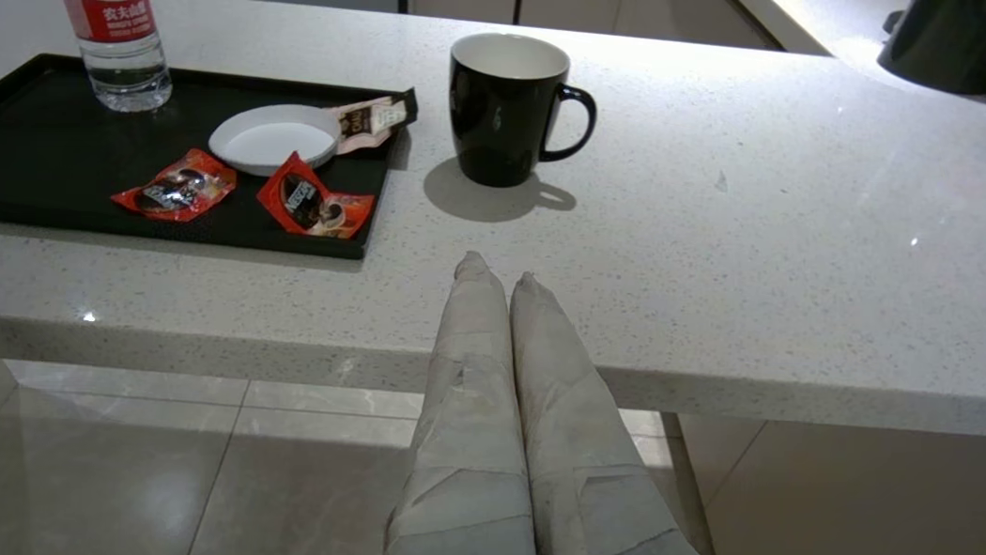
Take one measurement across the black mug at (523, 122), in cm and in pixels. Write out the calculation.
Real size ≈ 10.9 cm
Opposite edges: (523, 36), (523, 182)
Size in pixels = 182 - 36 = 146 px
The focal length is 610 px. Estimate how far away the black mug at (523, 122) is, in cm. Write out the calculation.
Depth = focal length * real size / size in pixels = 610 * 10.9 / 146 = 45.5 cm
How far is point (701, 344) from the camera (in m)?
0.388
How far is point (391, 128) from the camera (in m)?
0.499
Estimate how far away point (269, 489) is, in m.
1.193
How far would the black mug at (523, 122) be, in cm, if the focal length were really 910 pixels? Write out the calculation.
Depth = focal length * real size / size in pixels = 910 * 10.9 / 146 = 67.9 cm
